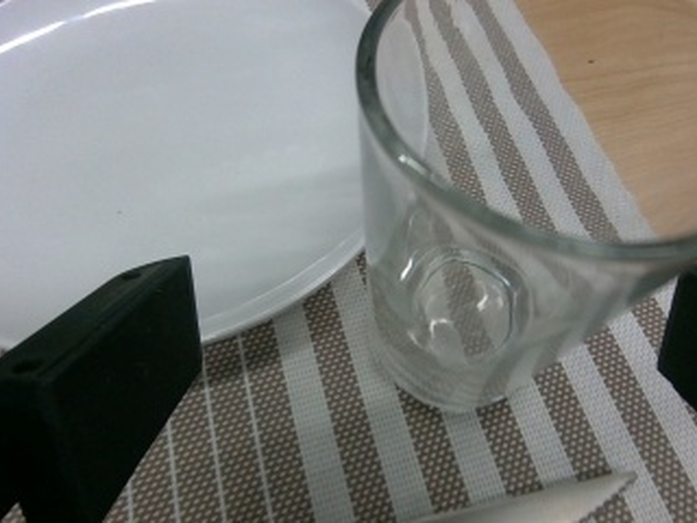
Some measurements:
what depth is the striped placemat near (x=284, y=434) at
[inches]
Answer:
The camera is 5.9 in from the striped placemat near (x=284, y=434).
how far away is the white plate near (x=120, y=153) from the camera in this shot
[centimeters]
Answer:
Approximately 19.9 cm.
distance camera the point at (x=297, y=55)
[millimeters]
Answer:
It's about 218 mm away.
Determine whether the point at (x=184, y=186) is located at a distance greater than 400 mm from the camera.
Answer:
No
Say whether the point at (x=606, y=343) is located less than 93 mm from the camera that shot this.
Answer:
No
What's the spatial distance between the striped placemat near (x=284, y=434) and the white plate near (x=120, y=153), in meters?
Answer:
That's roughly 0.132 m.
